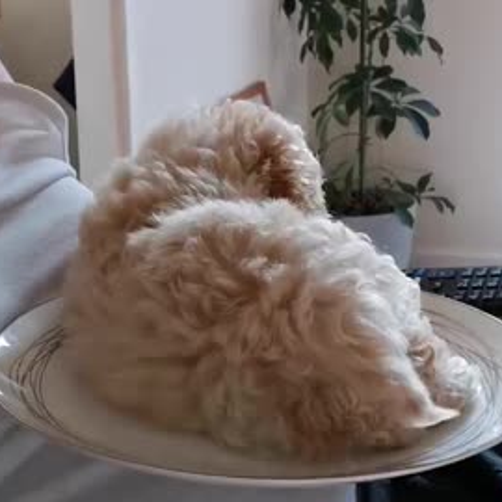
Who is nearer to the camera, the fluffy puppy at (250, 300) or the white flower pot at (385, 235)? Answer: the fluffy puppy
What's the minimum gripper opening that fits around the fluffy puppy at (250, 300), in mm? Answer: 150 millimeters
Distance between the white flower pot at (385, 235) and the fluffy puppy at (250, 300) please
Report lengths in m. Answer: 1.793 meters
